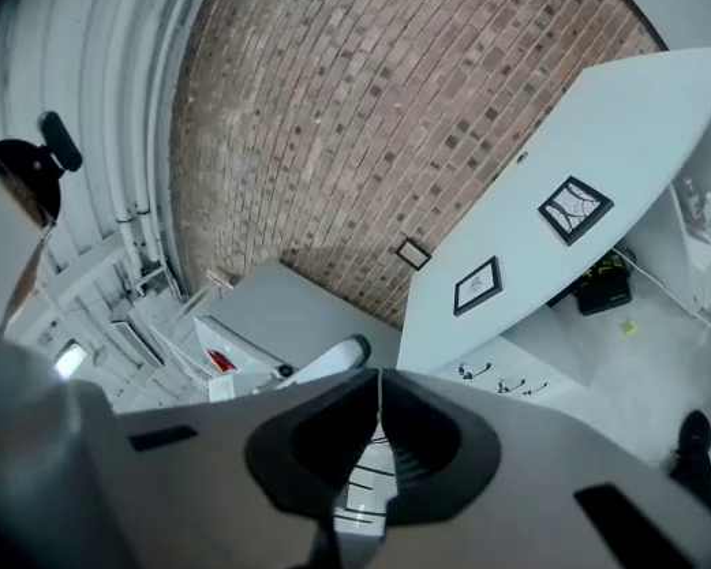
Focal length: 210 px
[INFO] pixel (x=511, y=304) or pixel (x=294, y=296) nearer camera: pixel (x=511, y=304)
[INFO] 3D distance between pixel (x=291, y=238) and pixel (x=511, y=304) (centimeters): 111.8
[INFO] viewer distance to pixel (x=291, y=238) (centimeters): 117.4
[INFO] pixel (x=455, y=333) depth (from camera) (centimeters): 48.9
[INFO] pixel (x=505, y=243) camera depth (centimeters): 44.7
[INFO] larger camera distance pixel (x=225, y=253) or pixel (x=472, y=221): pixel (x=225, y=253)
